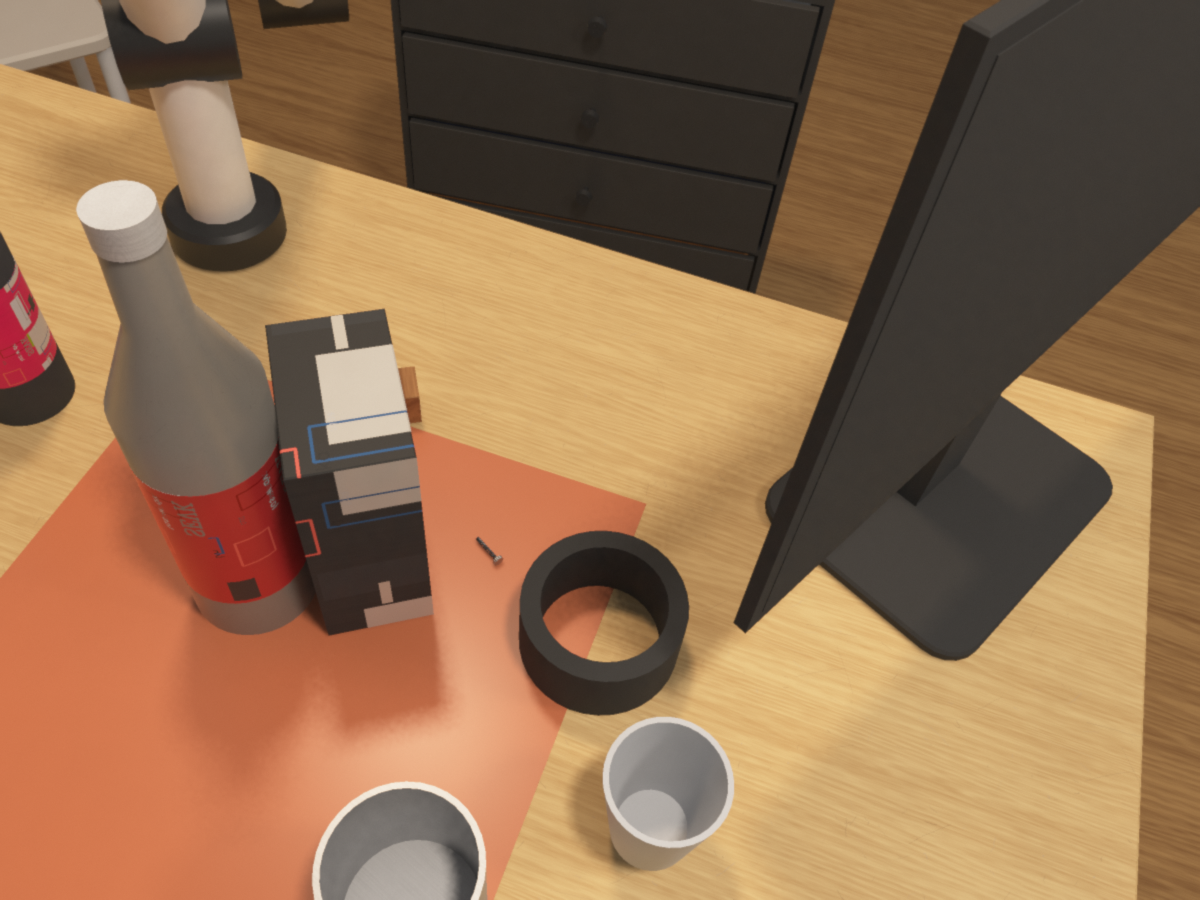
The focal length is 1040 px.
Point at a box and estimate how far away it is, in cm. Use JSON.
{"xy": [351, 468], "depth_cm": 51.0}
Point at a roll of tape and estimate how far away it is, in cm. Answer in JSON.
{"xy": [617, 572], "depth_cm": 65.3}
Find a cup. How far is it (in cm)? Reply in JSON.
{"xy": [665, 791], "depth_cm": 58.7}
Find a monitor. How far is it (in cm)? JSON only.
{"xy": [973, 302], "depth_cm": 41.3}
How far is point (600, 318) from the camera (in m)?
0.81
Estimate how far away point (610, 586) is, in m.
0.67
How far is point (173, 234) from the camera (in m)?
0.79
